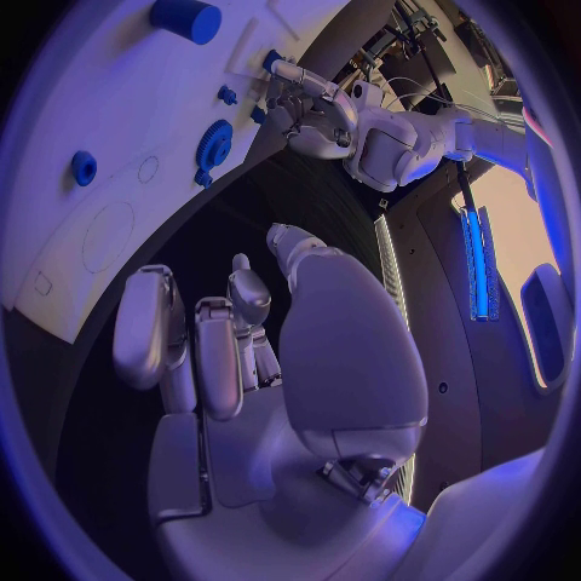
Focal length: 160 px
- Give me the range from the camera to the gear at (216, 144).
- approximately 6.4in
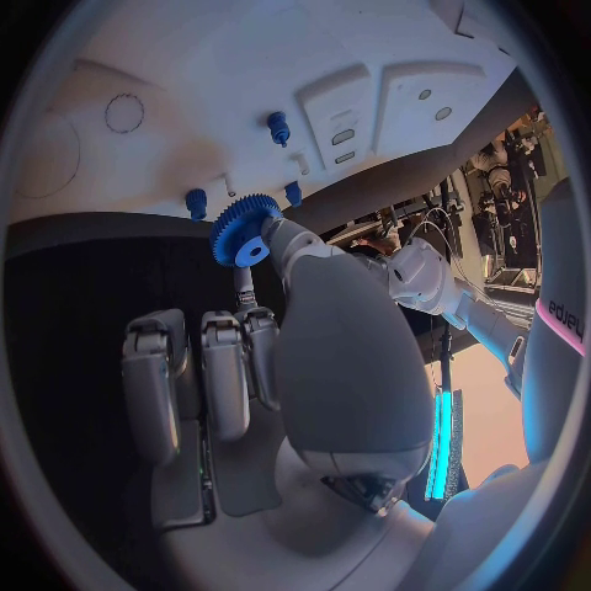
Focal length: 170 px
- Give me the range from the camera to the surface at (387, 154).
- approximately 6.8in
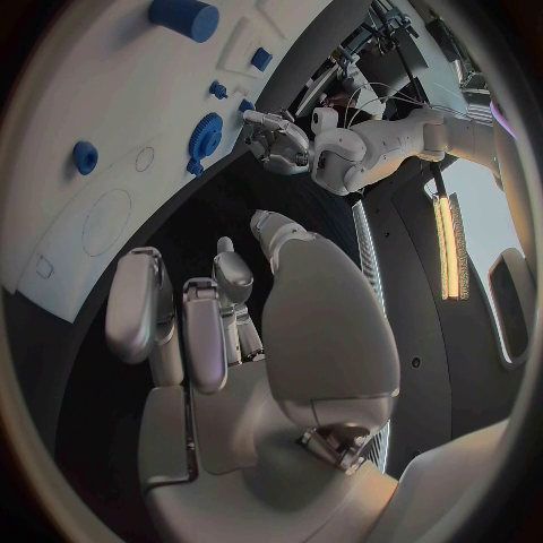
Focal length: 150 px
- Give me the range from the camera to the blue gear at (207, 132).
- approximately 6.5in
